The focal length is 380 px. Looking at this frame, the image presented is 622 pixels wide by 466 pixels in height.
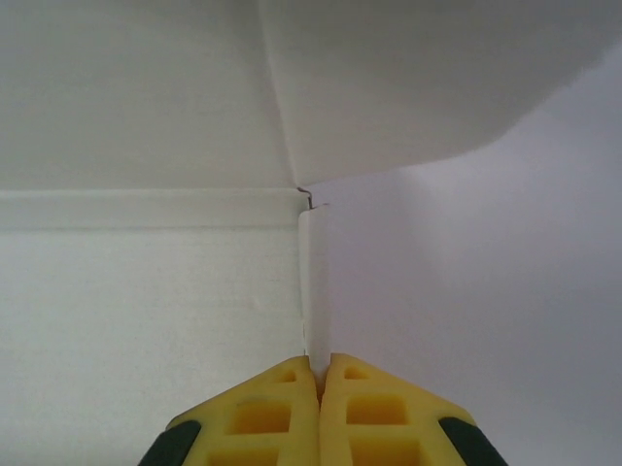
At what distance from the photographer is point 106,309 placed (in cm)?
12.9

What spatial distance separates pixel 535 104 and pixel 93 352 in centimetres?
17.0

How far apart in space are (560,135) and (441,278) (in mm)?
61

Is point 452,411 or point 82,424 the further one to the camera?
point 82,424

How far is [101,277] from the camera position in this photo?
12.9 cm

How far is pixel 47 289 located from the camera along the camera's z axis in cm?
12.9

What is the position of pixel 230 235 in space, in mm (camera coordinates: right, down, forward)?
(-27, 1, 126)

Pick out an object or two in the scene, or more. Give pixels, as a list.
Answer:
- paper box (313, 292)

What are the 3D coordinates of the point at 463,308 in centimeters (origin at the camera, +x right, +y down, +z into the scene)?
(4.7, 2.4, 11.8)

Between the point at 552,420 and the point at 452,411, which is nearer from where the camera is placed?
the point at 452,411

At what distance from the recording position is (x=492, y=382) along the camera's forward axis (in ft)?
0.382

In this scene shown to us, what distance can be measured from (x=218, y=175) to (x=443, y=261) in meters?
0.078

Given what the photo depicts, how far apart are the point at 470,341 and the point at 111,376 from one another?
4.72 inches

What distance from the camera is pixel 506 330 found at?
0.118 m

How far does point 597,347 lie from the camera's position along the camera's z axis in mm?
117

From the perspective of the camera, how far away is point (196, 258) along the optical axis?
12.7 cm

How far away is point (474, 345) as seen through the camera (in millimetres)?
117
